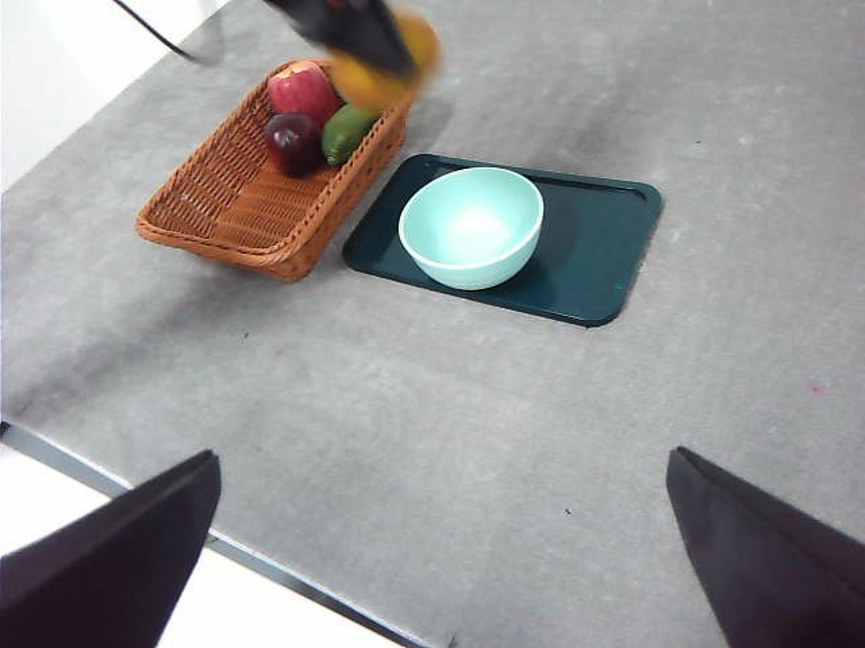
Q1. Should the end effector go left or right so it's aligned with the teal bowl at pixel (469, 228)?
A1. Right.

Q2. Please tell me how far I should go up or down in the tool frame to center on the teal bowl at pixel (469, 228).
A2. 4.9 cm down.

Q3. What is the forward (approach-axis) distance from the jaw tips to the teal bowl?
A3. ~44.3 cm.

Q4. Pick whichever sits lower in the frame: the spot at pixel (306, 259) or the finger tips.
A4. The finger tips.

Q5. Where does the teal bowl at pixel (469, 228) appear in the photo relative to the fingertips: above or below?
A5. Above.

